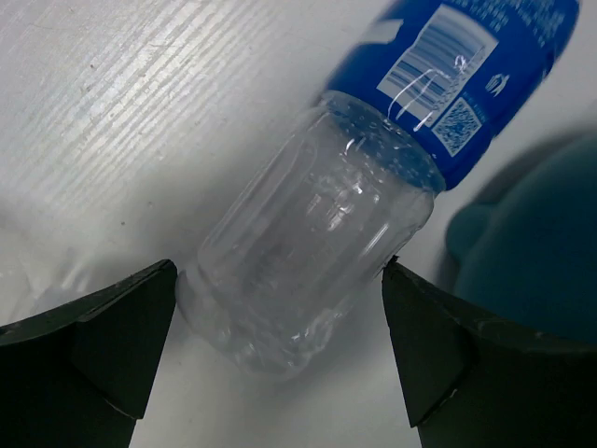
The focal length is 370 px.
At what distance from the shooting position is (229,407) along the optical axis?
0.20 meters

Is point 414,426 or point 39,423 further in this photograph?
point 414,426

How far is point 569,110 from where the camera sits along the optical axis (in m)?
0.19

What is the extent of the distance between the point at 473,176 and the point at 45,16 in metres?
0.20

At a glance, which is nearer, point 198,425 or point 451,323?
point 451,323

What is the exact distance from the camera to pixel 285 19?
15.1cm

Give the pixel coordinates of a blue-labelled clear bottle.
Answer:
(317, 251)

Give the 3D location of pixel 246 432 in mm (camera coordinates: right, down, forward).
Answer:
(-25, 114, 203)

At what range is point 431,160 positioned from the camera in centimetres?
11.8

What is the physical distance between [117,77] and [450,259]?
18.2cm

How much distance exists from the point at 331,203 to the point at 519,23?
8.9 cm

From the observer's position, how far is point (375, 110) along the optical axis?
114 mm

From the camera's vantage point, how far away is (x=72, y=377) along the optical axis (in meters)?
0.08

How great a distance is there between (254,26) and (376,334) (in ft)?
0.54

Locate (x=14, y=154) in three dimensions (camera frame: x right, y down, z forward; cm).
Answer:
(-11.0, -2.9, 14.4)

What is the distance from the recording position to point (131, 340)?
10.7 cm

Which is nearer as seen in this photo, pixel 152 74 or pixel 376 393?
pixel 152 74

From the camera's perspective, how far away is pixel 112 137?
150mm
